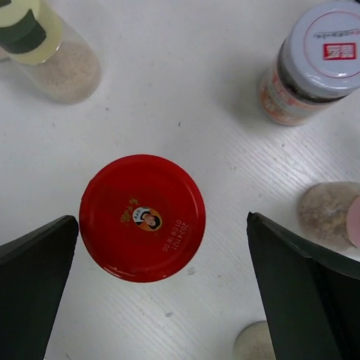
the pale-yellow-capped bottle @ <28, 37> z-depth ... 196 millimeters.
the bluish-white-capped jar @ <328, 52> distance from viewpoint ... 192 millimeters.
the red-capped jar @ <143, 217> fingertip range ... 9 millimeters.
the pale-yellow-capped bottle @ <28, 37> left-right relation to gripper ... Left.
